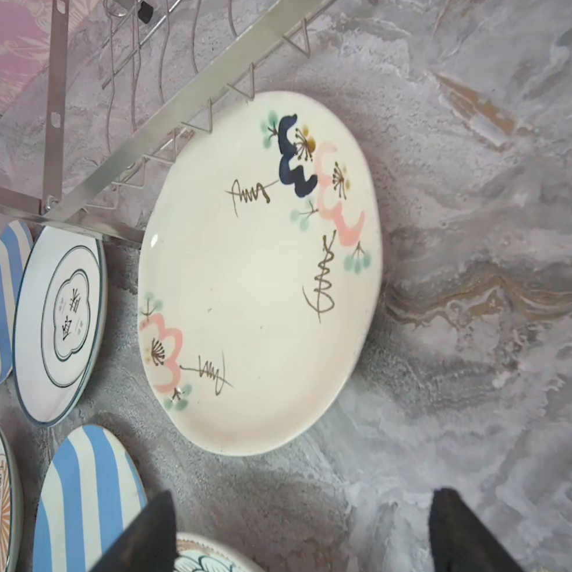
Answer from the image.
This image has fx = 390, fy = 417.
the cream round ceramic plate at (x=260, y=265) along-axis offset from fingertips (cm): 16.4
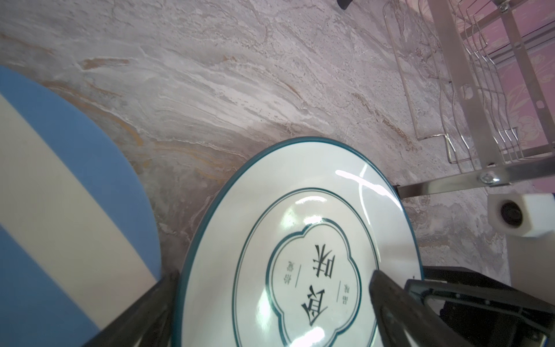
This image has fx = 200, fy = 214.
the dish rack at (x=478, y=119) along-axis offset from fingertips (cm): 9.1
